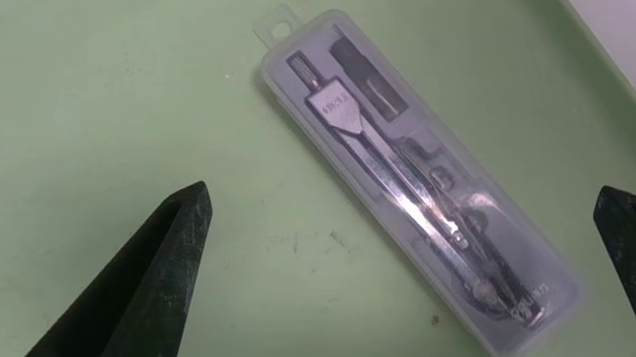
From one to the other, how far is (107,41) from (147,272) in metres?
0.138

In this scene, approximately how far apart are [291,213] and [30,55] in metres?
0.116

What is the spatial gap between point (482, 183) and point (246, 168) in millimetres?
80

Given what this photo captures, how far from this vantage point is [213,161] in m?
0.185

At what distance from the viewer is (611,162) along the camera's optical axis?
0.171 m

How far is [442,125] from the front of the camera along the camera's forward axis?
0.167m

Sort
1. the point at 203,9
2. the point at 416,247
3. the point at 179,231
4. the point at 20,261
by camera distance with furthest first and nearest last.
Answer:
the point at 203,9
the point at 20,261
the point at 416,247
the point at 179,231

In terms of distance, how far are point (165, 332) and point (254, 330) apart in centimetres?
7.7

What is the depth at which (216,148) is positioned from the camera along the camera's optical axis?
187 millimetres

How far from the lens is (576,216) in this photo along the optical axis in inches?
6.56

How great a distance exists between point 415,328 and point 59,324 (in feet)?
0.361

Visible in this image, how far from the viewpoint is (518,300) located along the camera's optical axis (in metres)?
0.149

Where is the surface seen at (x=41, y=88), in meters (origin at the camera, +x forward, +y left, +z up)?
(0.200, 0.100, 0.032)

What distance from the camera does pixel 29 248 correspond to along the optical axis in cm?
18.3

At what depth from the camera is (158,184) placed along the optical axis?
0.185 m

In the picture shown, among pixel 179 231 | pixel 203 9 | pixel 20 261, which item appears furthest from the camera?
pixel 203 9

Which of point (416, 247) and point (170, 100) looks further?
point (170, 100)

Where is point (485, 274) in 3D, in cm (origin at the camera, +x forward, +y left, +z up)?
(15.3, -5.1, -2.9)

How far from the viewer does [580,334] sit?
6.14 inches

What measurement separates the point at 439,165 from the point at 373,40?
0.188ft

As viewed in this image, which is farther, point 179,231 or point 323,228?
point 323,228

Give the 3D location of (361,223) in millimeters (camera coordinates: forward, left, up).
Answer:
(174, -15, -15)
